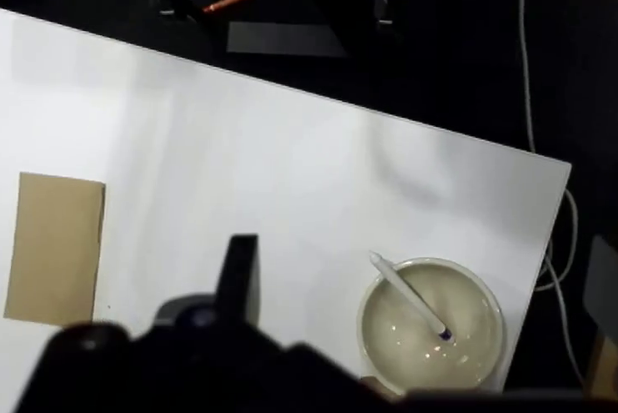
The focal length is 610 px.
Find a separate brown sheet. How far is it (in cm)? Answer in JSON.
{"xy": [59, 201], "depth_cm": 66.3}
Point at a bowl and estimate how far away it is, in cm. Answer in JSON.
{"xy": [415, 362], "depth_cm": 60.0}
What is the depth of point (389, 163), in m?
0.618
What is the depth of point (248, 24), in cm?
133.4
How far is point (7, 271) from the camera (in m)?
0.676
